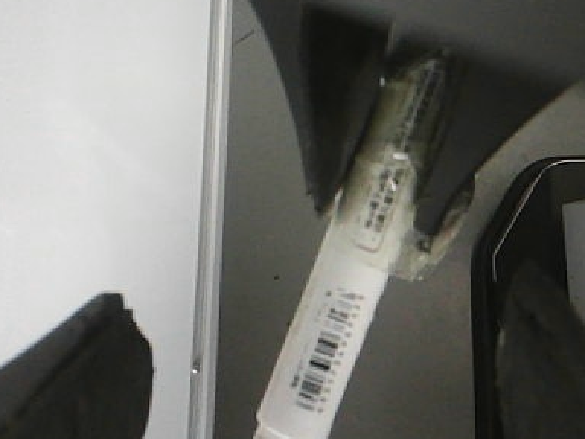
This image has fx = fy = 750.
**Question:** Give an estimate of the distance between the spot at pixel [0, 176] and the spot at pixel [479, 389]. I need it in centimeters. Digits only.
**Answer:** 82.2

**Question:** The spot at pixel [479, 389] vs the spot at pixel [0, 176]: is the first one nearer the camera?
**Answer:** No.

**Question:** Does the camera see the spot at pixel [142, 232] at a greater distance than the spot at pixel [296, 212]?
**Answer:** No.

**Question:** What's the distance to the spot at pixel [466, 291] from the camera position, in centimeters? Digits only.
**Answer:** 104.8

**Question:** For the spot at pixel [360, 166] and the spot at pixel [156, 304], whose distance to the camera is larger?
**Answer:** spot at pixel [156, 304]

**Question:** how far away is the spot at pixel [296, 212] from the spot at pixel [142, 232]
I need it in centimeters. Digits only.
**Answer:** 70.3

